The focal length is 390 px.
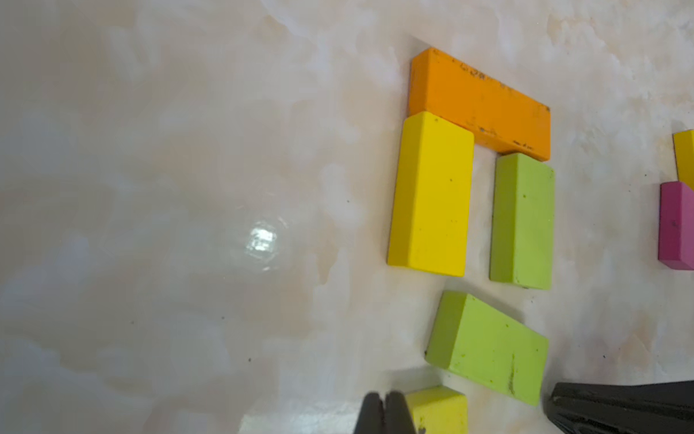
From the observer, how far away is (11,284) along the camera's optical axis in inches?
4.15

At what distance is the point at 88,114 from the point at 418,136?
0.355 feet

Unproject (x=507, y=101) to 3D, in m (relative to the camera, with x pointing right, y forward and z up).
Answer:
(0.079, 0.180, 0.053)

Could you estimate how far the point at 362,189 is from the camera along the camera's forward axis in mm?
154

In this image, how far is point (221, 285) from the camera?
0.420 feet

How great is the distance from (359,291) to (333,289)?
0.011 m

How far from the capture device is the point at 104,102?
0.116 meters

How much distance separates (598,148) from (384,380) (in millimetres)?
207

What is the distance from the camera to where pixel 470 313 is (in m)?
0.159

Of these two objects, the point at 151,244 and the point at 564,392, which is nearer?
the point at 151,244

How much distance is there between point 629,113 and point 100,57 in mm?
326

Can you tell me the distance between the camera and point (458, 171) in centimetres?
16.0

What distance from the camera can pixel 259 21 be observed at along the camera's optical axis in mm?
139

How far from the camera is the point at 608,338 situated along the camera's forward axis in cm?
23.3

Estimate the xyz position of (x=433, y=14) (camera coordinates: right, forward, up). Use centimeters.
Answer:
(4.2, 17.9, 9.2)

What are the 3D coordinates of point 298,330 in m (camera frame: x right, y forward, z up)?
(-0.016, 0.139, -0.036)

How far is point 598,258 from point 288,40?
221 mm

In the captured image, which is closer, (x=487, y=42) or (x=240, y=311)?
(x=240, y=311)

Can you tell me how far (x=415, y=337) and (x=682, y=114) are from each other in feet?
1.141

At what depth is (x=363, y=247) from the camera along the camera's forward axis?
0.502 feet

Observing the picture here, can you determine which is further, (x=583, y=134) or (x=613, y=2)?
(x=613, y=2)

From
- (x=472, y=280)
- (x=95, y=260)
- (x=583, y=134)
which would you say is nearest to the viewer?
(x=95, y=260)

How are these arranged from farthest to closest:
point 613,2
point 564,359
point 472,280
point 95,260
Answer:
point 613,2
point 564,359
point 472,280
point 95,260
